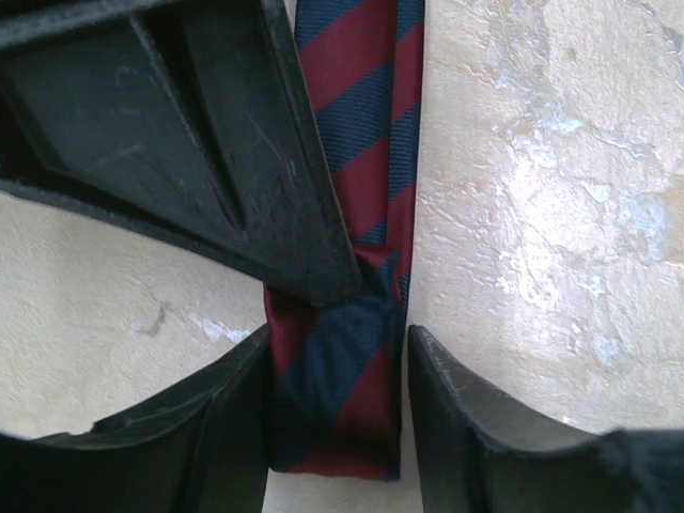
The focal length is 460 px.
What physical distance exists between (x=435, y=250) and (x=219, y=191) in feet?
0.267

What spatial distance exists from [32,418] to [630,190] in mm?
218

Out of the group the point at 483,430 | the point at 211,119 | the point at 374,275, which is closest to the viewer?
the point at 483,430

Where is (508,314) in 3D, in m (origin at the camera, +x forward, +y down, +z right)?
(0.151, 0.019, 0.056)

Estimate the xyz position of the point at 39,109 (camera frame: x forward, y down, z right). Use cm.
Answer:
(8.8, -2.7, -5.6)

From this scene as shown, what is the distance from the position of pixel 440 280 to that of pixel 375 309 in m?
0.036

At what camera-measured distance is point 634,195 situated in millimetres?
152

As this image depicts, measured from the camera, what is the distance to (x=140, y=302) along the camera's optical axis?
0.162m

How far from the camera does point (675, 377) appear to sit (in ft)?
0.474

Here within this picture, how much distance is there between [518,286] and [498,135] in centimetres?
5.3

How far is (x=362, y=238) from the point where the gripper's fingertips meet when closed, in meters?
0.031

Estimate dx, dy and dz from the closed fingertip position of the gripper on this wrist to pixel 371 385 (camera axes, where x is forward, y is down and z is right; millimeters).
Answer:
(-22, 10, 7)

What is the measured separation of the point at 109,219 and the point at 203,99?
3.2 cm

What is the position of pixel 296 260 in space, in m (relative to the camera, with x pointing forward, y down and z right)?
(0.113, 0.001, -0.011)

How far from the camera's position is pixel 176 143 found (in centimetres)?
9.3

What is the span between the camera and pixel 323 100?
0.520ft

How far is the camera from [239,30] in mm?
83

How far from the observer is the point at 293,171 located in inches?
3.91

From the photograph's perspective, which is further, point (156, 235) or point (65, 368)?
point (65, 368)

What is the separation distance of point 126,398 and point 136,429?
0.323 ft

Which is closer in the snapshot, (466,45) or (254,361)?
(254,361)

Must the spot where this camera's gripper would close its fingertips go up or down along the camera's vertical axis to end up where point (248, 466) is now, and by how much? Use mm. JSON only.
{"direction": "down", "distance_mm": 23}

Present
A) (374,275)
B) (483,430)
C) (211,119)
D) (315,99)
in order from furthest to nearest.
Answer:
(315,99) > (374,275) > (211,119) > (483,430)

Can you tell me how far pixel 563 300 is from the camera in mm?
150

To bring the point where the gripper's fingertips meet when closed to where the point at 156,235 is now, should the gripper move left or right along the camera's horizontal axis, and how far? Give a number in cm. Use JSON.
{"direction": "left", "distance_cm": 4.2}

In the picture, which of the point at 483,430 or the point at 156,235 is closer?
the point at 483,430

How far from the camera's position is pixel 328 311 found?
12.7 cm
